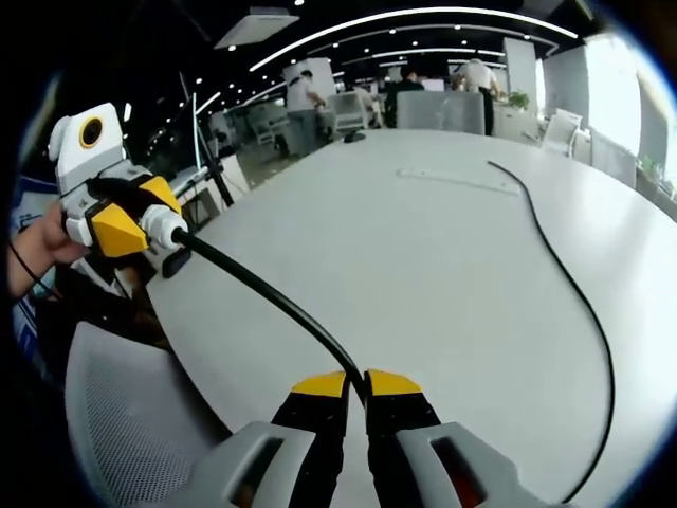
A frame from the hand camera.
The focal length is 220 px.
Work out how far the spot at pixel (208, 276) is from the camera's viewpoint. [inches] The spot at pixel (208, 276) appears at a camera distance of 14.4 inches.
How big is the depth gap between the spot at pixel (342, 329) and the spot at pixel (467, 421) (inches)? With the spot at pixel (467, 421) set to zero depth, the spot at pixel (342, 329) sits at 4.0 inches.
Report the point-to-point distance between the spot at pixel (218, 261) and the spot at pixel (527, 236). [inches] The real-world distance between the spot at pixel (218, 261) and the spot at pixel (527, 236) is approximately 15.5 inches.
